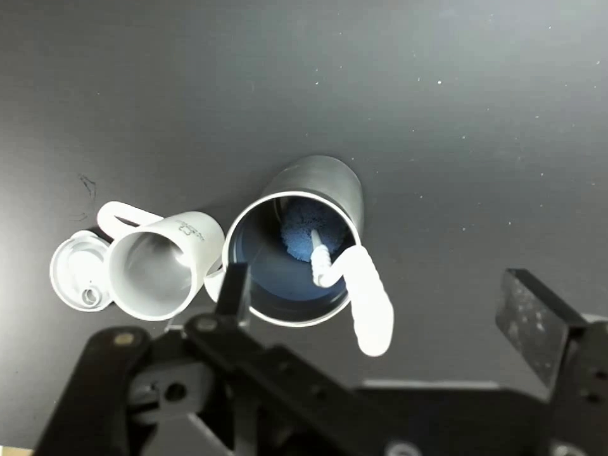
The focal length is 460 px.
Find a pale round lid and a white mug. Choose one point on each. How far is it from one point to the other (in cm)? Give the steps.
Pale round lid: pixel (76, 261), depth ≈ 53.7 cm
White mug: pixel (164, 252), depth ≈ 50.9 cm
Gap in the image plane ≈ 10.9 cm
Depth gap = 53.7 - 50.9 = 2.8 cm
Total distance = √(gap in the image plane² + depth gap²) = √(10.9² + 2.8²) = 11.3 cm
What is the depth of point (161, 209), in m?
0.525
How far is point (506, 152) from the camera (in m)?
0.467
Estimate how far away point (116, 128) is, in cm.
51.1
